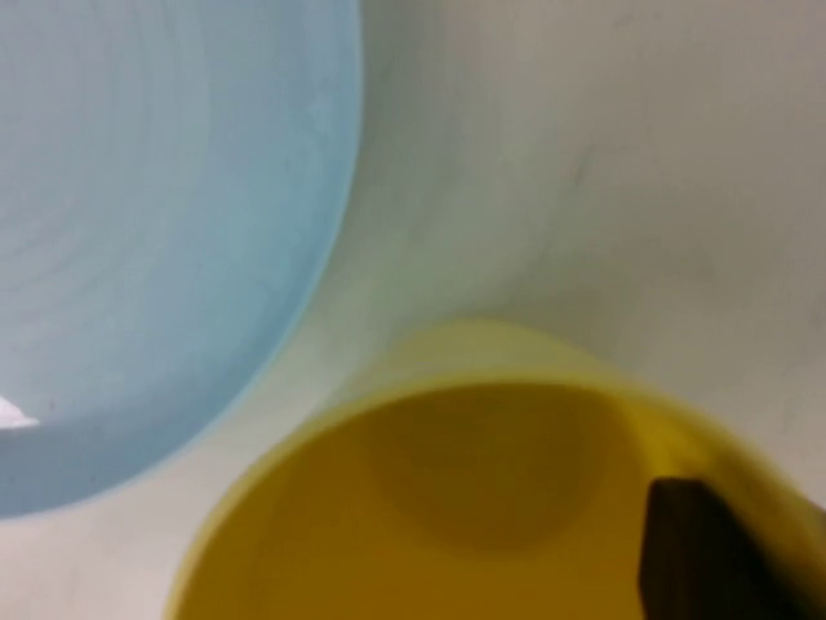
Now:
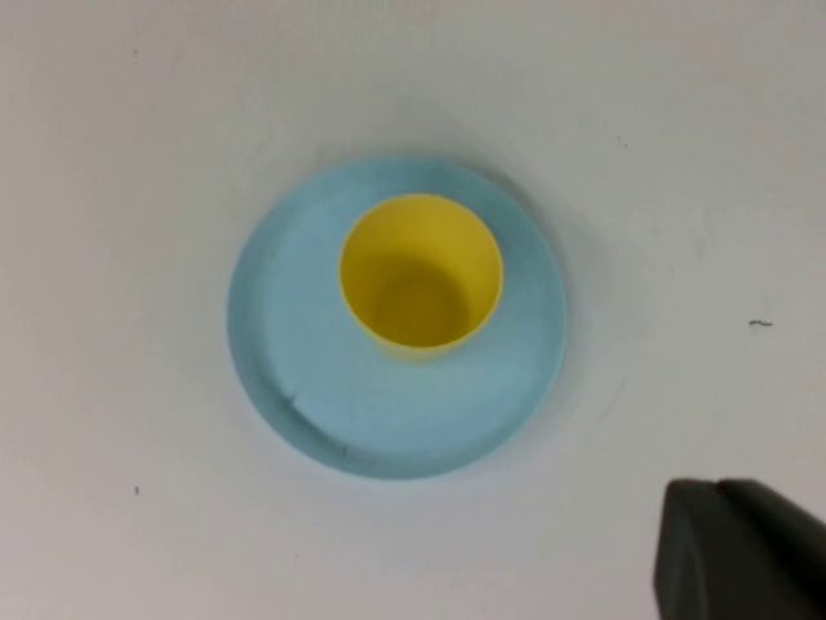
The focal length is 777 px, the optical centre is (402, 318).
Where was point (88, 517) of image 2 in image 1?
out of view
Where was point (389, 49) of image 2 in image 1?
out of view
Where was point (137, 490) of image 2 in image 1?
out of view
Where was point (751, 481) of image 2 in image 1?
on the gripper
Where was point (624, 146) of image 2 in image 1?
out of view
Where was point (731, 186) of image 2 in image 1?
out of view
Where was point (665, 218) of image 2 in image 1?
out of view
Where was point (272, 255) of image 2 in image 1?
out of view
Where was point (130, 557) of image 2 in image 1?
out of view
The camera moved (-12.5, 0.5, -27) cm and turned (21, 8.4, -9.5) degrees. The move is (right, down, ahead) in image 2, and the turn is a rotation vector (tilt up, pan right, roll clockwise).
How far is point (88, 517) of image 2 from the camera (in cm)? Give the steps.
In image 1: out of view, so can't triangulate
Depth: about 42.2 cm
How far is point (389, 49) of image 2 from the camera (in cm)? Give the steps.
In image 1: out of view, so can't triangulate
Depth: about 49.5 cm
